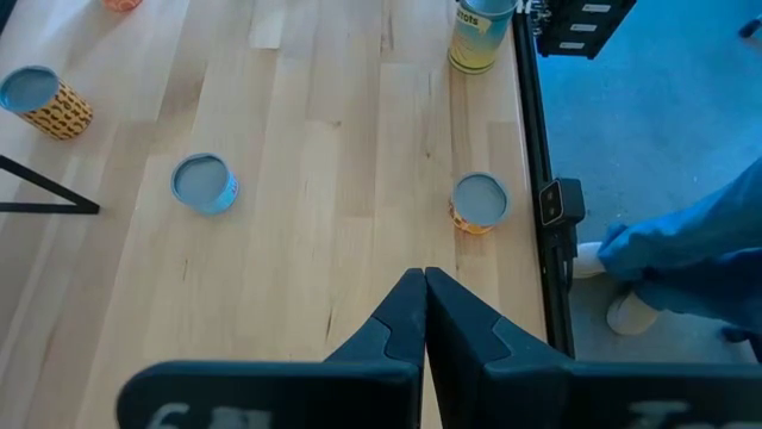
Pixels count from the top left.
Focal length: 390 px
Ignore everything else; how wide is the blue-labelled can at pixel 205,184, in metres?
I'd say 0.073 m.
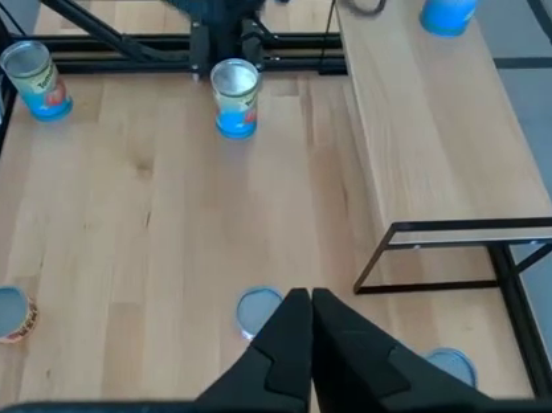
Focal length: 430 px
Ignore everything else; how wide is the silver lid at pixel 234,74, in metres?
I'd say 0.068 m.
